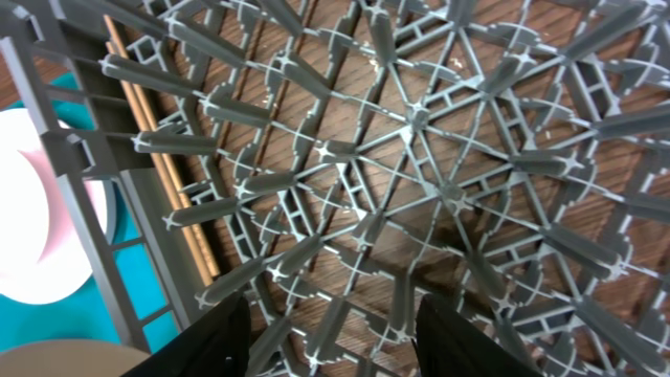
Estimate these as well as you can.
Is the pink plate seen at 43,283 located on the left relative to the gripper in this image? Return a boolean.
true
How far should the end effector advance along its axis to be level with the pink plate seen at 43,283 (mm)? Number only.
183
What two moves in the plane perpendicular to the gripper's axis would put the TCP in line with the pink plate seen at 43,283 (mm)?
left by 280, down by 149
